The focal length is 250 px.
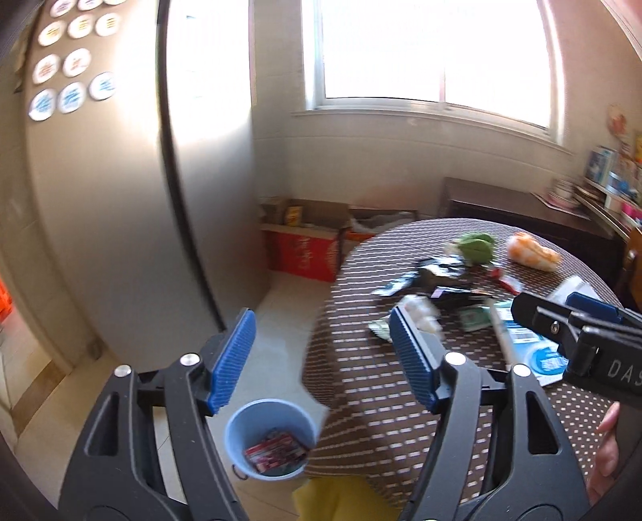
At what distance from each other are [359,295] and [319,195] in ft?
3.950

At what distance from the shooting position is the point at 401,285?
0.981 ft

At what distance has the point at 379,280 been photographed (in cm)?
32.6

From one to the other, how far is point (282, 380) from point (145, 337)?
56.4 centimetres

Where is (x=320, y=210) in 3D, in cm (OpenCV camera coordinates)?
(-0.8, -22.6, 147.6)

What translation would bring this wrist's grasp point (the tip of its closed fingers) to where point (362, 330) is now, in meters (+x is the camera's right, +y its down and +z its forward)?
(0.043, 0.052, 0.120)

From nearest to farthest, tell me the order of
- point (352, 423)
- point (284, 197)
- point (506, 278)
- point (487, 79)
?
1. point (352, 423)
2. point (506, 278)
3. point (487, 79)
4. point (284, 197)

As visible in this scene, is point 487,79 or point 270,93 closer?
point 487,79

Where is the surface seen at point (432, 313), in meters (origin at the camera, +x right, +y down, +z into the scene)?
(0.130, 0.077, 0.265)

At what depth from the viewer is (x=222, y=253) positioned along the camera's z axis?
0.950m

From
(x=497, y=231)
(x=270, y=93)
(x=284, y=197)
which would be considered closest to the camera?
(x=497, y=231)

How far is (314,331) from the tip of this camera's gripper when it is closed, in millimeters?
191

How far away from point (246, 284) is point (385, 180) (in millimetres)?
888

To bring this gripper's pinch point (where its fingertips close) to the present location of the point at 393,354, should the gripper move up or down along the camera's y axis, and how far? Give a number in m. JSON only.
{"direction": "down", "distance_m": 0.069}

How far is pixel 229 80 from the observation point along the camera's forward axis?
29.84 inches

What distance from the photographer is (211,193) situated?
32.74 inches

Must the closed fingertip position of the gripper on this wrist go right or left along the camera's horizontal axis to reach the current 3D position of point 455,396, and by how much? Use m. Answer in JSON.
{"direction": "right", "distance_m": 0.038}

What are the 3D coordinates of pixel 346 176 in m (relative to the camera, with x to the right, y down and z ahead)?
(0.132, -0.394, 1.327)

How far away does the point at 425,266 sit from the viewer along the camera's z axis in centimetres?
31.3

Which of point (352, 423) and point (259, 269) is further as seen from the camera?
point (259, 269)

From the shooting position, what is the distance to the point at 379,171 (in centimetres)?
124.3

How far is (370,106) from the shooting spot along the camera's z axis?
3.808ft

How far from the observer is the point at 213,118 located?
74.6 centimetres

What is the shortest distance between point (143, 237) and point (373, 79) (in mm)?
1329

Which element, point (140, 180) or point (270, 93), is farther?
point (270, 93)

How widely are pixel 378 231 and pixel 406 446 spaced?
1064mm

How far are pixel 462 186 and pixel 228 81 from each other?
3.497ft
